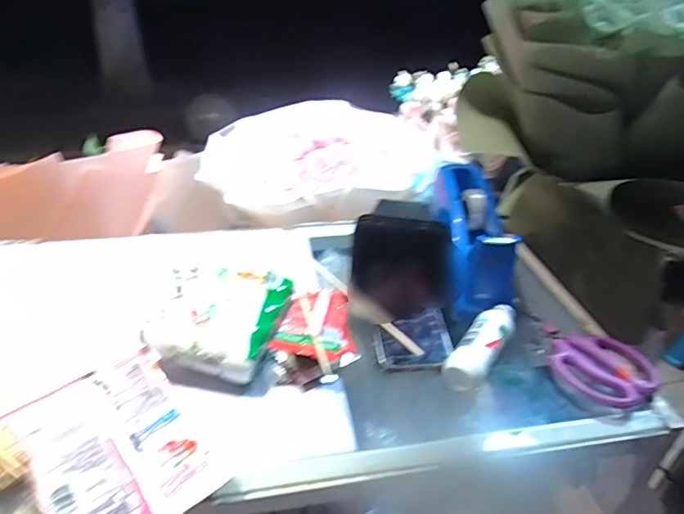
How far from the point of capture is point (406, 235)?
0.526 metres

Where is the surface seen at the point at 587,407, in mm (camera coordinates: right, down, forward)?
(229, 140, 455)

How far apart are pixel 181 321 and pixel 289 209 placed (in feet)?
1.378

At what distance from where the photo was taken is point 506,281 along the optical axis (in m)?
0.535

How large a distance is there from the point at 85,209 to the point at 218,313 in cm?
52.7

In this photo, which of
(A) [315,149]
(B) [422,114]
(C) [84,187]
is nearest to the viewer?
(C) [84,187]

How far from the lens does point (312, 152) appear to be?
1002 millimetres

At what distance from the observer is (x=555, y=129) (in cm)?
64.3

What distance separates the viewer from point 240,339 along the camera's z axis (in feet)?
1.500

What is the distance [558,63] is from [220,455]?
55.2 centimetres

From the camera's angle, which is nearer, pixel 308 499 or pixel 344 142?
pixel 308 499

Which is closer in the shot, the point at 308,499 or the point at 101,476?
the point at 101,476

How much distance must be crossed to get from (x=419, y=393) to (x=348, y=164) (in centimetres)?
57.1

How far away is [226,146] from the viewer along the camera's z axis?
1.028m

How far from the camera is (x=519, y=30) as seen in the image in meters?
0.670

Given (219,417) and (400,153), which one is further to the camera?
(400,153)

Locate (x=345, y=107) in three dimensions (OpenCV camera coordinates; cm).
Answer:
(0.9, -36.0, 117.6)

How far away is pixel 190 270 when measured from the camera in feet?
1.818

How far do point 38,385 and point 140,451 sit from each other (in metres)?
0.140

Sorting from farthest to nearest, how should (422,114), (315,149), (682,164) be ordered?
1. (422,114)
2. (315,149)
3. (682,164)

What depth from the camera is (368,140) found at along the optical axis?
3.427 ft

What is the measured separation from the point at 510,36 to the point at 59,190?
75.0cm

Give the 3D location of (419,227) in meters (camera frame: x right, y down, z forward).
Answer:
(0.083, -0.032, 0.527)
